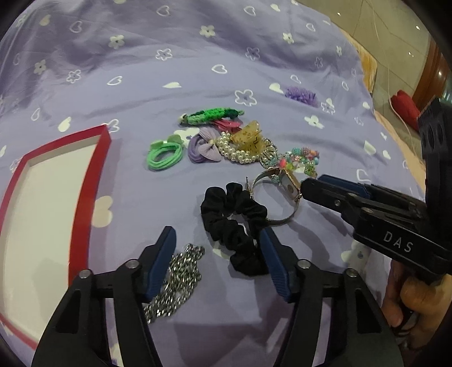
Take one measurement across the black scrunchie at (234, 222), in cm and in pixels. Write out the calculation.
Real size ≈ 5.3 cm
Edge pixels: (209, 235), (269, 225)
Size in the image = √((269 − 209)² + (235 − 225)²) = 61 px
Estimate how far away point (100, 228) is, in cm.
14.1
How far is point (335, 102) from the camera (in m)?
0.444
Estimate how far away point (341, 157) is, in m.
0.241
